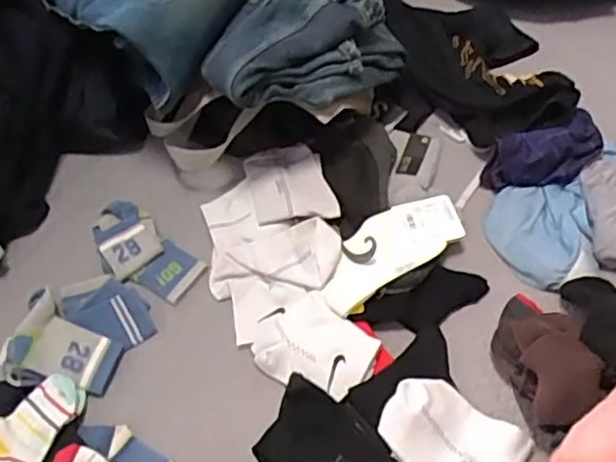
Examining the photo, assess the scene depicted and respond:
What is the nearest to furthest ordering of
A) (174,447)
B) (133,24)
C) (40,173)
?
(174,447), (133,24), (40,173)

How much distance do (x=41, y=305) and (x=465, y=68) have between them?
635mm

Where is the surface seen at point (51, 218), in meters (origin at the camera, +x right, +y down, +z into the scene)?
(-0.333, -0.016, 0.829)

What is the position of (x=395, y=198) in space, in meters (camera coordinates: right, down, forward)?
(0.110, -0.041, 0.795)

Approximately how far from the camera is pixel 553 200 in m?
0.770

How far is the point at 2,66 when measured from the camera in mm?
777

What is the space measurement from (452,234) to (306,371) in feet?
0.767

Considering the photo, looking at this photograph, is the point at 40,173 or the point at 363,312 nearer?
the point at 363,312

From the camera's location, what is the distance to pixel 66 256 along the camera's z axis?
2.658 ft

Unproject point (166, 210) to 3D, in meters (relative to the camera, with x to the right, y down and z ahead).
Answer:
(-0.184, -0.027, 0.829)

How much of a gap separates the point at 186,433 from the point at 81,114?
17.80 inches

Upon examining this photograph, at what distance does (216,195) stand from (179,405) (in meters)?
0.287

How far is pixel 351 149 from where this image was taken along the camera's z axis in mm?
815

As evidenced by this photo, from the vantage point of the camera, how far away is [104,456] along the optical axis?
0.655 m

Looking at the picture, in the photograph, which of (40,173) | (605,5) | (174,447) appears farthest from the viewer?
(605,5)

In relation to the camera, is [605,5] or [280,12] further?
[605,5]

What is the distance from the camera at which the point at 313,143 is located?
853 mm

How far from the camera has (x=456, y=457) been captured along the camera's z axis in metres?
0.609

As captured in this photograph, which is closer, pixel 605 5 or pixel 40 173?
pixel 40 173

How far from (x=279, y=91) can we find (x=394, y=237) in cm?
21.6

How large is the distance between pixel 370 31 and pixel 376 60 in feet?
0.124

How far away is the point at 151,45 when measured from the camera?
2.375 feet

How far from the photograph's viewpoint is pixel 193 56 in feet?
2.454
